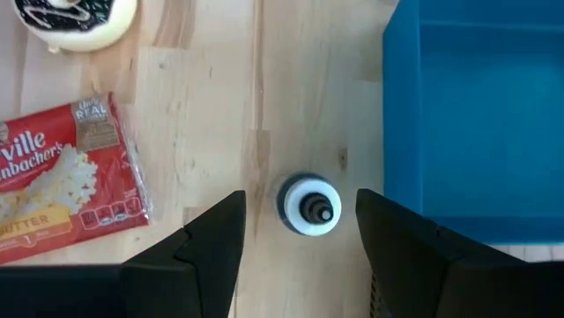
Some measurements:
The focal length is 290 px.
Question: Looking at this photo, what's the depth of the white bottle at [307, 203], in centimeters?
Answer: 13.5 centimeters

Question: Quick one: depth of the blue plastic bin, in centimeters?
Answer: 24.8 centimeters

